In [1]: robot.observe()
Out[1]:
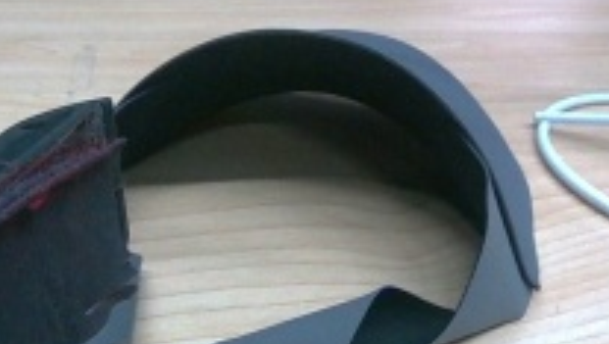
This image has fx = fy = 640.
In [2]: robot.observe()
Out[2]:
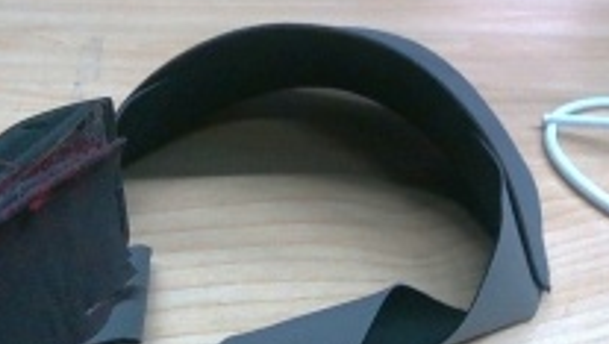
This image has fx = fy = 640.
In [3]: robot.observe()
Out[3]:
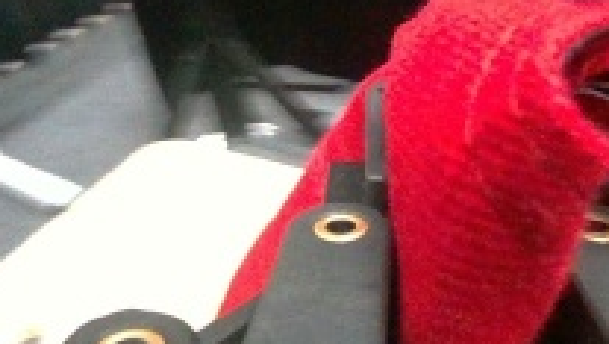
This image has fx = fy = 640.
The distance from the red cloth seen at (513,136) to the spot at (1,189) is 75.2 inches.
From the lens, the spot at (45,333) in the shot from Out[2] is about 2.9 inches away.
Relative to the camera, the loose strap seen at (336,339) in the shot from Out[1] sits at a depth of 6.6 inches.
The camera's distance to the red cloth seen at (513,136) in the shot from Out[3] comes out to 2.4 inches.
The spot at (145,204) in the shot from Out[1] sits 9.4 inches from the camera.
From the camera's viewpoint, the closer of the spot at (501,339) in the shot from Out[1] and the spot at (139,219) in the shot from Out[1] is the spot at (501,339) in the shot from Out[1].
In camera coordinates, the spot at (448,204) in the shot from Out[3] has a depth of 2.7 inches.
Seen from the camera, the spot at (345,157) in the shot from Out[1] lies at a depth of 10.7 inches.
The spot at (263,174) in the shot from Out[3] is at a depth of 24.1 inches.
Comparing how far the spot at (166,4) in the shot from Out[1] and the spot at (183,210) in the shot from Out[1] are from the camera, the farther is the spot at (166,4) in the shot from Out[1].
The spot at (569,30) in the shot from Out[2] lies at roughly 17.2 inches from the camera.
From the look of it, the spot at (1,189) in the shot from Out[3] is 70.4 inches from the camera.
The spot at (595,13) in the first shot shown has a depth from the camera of 18.6 inches.
